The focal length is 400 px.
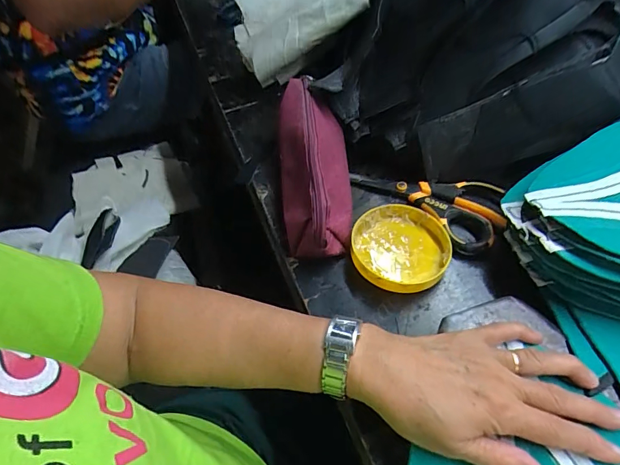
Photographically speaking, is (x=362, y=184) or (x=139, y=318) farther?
(x=362, y=184)

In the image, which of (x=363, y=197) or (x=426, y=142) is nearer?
(x=426, y=142)

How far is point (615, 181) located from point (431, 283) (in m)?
0.168

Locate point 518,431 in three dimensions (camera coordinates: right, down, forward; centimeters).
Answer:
(13.4, 12.8, 25.7)

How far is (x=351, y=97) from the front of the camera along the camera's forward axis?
1.442 feet

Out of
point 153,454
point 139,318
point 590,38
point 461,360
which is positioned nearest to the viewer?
point 153,454

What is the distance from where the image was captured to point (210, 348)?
0.297m

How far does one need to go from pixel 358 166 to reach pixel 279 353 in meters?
0.253

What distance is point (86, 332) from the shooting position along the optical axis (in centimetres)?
26.9

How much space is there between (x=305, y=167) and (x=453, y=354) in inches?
8.37

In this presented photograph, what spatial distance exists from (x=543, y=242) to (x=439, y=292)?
9.8cm

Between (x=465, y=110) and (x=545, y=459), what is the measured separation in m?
0.290

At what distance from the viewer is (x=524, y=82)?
1.192 ft

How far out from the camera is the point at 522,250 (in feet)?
1.175

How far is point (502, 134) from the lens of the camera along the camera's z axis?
0.389 meters

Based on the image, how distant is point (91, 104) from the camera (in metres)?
0.829

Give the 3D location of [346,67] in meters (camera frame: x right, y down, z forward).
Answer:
(0.039, -0.177, 0.429)

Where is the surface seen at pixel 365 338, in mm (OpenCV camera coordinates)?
(39, 75, 284)

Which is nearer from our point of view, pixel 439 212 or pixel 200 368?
pixel 200 368

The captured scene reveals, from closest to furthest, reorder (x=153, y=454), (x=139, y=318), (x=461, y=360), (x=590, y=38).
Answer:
(x=153, y=454) → (x=461, y=360) → (x=139, y=318) → (x=590, y=38)

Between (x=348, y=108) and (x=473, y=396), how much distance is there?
0.315 metres

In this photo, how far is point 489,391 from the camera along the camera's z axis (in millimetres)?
260

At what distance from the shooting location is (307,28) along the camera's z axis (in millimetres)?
565
